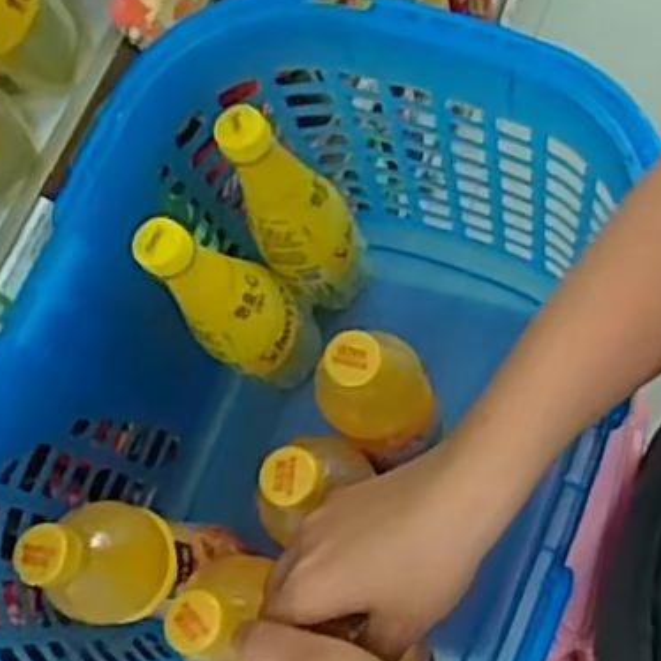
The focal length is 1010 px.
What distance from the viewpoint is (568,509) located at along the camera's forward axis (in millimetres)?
441

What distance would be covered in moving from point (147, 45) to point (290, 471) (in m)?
0.254

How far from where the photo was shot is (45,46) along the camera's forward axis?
0.551 m

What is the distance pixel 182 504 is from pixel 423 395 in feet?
0.738

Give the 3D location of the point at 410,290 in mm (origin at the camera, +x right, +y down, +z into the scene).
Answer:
(61, -29, 737)

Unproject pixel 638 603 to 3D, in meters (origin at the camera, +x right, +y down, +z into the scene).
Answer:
(0.147, 0.130, 0.465)

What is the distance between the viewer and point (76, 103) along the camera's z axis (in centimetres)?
56.3

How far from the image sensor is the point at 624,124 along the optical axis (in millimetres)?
474

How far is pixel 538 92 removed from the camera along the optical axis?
0.501 meters

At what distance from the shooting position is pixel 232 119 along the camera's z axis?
1.840 feet

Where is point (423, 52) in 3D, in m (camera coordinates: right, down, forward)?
(0.050, -0.147, 0.524)

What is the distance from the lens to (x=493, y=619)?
0.430m

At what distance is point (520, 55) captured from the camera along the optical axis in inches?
19.76

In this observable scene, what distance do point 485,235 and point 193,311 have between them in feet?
0.683

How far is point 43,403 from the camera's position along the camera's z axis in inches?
22.43
